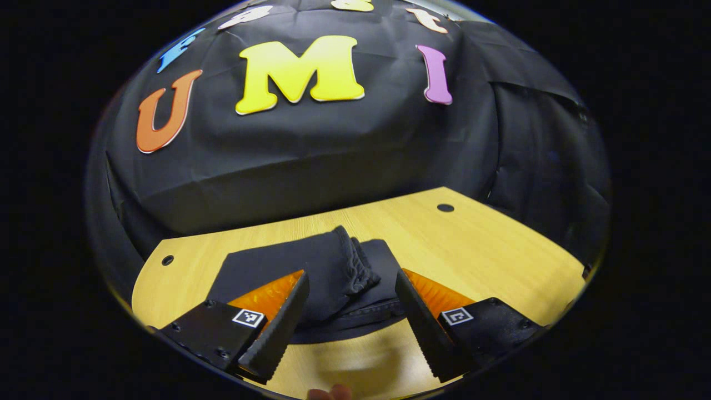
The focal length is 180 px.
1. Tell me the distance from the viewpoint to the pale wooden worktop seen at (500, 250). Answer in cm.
Roughly 27.3 cm.
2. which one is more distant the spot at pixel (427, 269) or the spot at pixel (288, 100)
The spot at pixel (288, 100).
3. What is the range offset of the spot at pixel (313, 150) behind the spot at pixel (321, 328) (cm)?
Roughly 28.1 cm.
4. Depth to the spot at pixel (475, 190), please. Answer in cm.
Roughly 70.2 cm.
